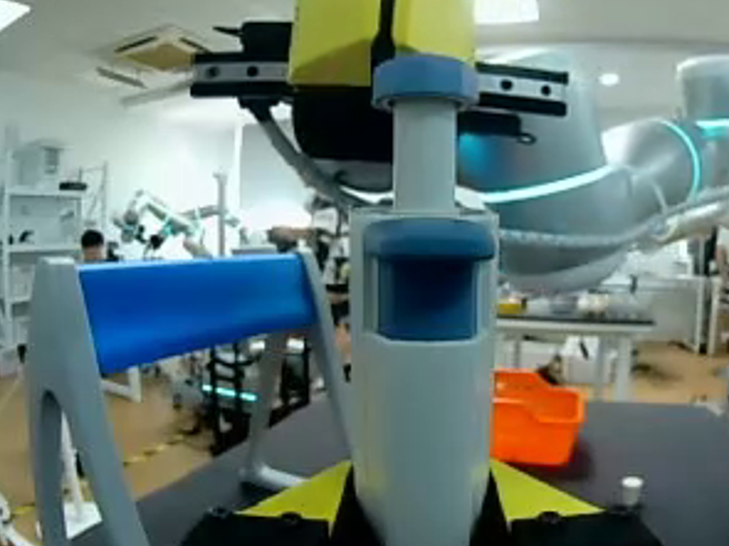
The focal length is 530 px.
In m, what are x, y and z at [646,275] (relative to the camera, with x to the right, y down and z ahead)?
(2.588, 0.027, 4.354)

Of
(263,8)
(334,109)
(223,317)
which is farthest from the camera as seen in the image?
(263,8)

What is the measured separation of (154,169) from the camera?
5551mm

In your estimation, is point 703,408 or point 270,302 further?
point 703,408

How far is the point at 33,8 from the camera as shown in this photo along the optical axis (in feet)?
9.028

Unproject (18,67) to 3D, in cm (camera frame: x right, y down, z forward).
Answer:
(-322.3, -184.2, 378.1)

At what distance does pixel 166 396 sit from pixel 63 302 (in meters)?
3.294

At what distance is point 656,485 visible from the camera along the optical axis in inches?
20.36

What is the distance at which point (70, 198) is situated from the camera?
450.6cm

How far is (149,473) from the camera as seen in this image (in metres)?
2.117

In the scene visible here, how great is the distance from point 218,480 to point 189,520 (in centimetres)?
9.8

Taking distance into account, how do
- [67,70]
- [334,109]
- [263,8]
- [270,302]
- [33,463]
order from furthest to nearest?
[67,70] > [263,8] > [270,302] > [33,463] > [334,109]

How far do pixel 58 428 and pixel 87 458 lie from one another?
0.060 meters

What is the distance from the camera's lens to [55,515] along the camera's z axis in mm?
313

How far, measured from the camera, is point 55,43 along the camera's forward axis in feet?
11.156

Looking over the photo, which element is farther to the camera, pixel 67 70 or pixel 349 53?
pixel 67 70

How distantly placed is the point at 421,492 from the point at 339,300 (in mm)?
2589

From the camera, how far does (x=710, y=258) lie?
13.969 ft

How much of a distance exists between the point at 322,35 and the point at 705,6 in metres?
3.742

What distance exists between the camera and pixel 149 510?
486mm

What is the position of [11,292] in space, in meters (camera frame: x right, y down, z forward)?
(-3.049, 0.171, 3.768)

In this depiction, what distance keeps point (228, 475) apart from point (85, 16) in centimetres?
368.6

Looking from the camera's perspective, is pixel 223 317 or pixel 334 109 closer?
pixel 334 109
